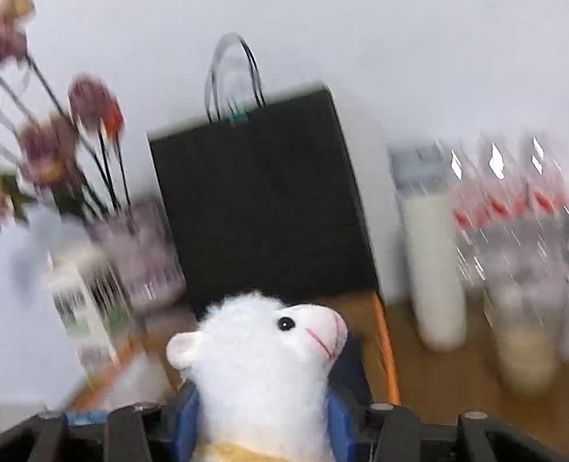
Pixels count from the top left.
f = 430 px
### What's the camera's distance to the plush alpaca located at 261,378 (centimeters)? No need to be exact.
12 centimeters

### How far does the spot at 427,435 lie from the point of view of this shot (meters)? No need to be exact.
0.08 meters

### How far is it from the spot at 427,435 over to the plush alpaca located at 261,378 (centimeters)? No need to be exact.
5 centimeters

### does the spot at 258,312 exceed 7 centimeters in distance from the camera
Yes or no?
yes

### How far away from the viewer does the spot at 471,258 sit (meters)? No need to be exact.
0.59 meters

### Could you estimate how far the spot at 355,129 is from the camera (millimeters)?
598 millimeters

